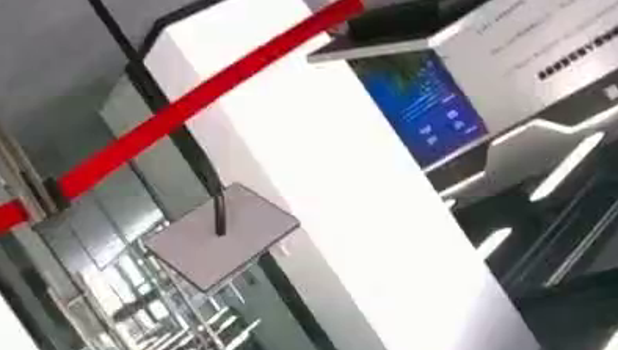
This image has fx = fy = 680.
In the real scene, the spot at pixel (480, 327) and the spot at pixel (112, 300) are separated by seven feet, point to point.
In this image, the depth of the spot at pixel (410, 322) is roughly twelve feet.
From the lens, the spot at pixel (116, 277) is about thirteen feet away.
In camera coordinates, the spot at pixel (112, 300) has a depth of thirteen feet.
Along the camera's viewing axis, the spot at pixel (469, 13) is four feet out.
